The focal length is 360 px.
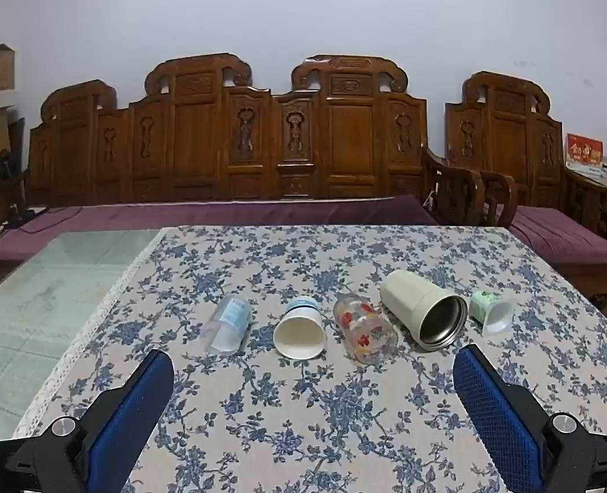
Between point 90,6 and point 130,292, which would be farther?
point 90,6

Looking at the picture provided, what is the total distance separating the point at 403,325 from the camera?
1.783 feet

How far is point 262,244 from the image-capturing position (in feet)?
2.72

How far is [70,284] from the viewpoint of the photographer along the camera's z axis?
0.66m

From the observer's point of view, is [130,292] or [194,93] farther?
[194,93]

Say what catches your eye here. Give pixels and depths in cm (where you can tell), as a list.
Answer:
- cream steel tumbler (425, 310): 45.4 cm
- clear plastic cup (229, 325)
- white paper cup (299, 334): 46.9 cm
- small green-and-white cup (492, 311): 49.7 cm
- floral tablecloth (315, 436): 35.5 cm
- carved wooden sofa (258, 148): 153.1 cm

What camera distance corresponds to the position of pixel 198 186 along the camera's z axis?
61.46 inches

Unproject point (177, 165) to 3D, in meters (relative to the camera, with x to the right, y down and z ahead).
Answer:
(-0.587, -0.377, 1.549)

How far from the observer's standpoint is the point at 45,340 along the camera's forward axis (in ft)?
1.59

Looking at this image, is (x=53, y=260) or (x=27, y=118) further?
(x=27, y=118)

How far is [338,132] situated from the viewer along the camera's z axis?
151.1cm

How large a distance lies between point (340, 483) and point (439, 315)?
0.30 meters

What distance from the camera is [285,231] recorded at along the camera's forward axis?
0.90m

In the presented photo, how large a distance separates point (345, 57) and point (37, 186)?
5.816 ft

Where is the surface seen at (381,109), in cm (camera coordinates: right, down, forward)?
(34.8, -61.7, 148.4)

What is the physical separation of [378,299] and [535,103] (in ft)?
5.19

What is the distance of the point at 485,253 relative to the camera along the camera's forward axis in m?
0.78

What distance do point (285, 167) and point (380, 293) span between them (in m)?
1.07
